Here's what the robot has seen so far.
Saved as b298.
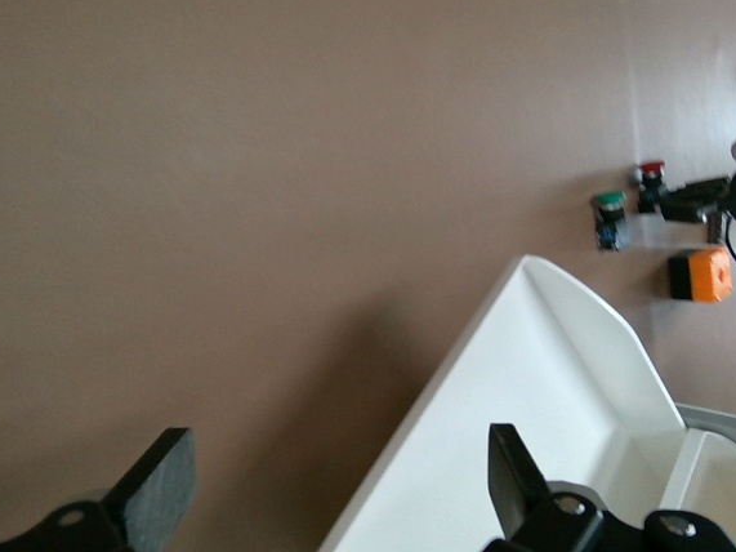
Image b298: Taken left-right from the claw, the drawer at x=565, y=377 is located 15.9 cm right.
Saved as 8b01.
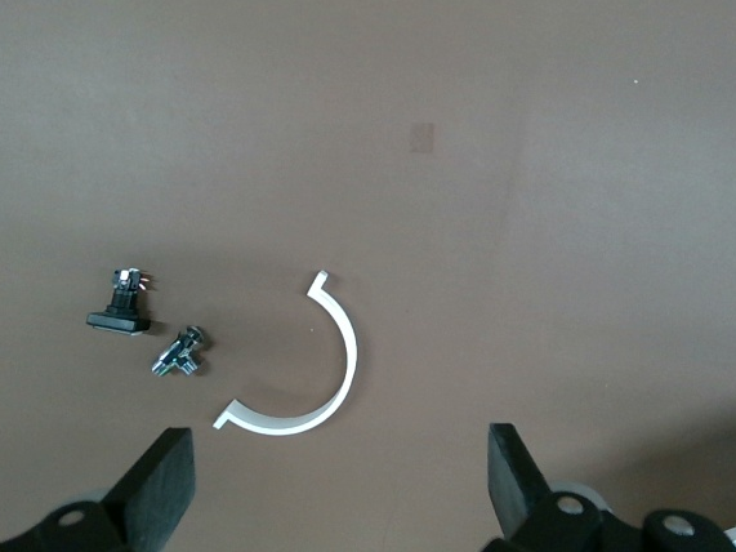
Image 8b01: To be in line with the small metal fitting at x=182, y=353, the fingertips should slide 18.6 cm left.
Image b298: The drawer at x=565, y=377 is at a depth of 39.1 cm.
